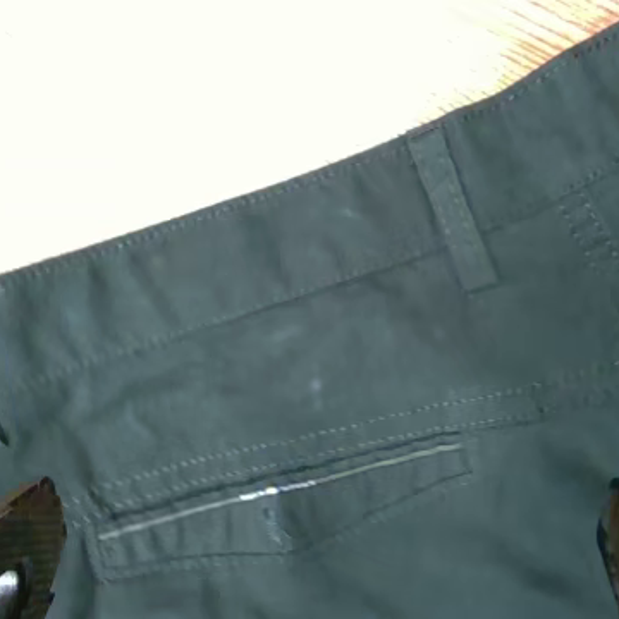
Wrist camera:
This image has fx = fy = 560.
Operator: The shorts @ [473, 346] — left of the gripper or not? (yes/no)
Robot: No
